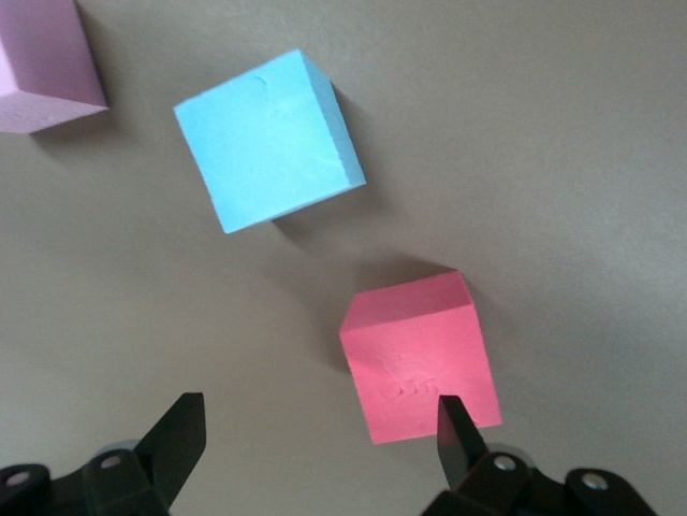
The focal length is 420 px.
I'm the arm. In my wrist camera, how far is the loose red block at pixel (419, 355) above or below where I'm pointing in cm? 1.8 centimetres up
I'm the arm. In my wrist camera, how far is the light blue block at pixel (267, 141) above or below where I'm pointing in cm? 11.2 centimetres up
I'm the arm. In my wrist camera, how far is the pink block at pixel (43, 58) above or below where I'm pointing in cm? 16.0 centimetres up
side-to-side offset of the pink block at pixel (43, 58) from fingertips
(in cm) 14.1 centimetres to the left
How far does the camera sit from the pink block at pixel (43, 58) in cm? about 20.6 centimetres
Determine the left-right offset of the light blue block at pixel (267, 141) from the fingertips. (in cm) 2.3 centimetres to the left
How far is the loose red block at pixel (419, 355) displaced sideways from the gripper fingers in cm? 4.3 centimetres to the right
